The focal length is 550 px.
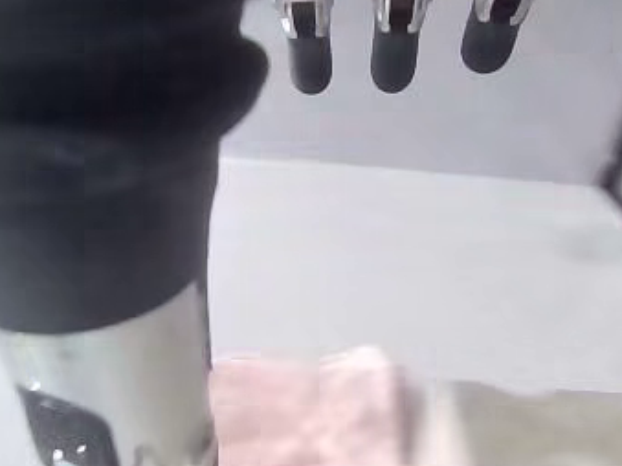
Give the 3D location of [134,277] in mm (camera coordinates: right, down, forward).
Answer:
(-21, 5, 65)

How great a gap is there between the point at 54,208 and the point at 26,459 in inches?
32.06

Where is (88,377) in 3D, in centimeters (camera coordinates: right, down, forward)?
(-2.7, 1.8, 6.8)

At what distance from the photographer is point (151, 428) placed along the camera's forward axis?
77 mm

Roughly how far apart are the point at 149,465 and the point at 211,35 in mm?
59

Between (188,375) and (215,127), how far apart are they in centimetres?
3.7

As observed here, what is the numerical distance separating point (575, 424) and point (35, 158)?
28.4cm

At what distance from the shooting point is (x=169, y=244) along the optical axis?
2.64 inches

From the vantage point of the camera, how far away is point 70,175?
55 millimetres

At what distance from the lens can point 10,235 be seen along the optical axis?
0.056 meters

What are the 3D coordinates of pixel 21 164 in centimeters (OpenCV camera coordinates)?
(-2.8, -0.7, 5.3)

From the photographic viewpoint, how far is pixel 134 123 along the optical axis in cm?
5.5

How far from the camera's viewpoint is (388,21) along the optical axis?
0.163 metres

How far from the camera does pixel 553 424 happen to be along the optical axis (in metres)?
0.269

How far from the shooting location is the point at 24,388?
0.226ft

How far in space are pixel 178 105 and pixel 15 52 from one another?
1.6 cm

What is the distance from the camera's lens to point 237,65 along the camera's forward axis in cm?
6.0
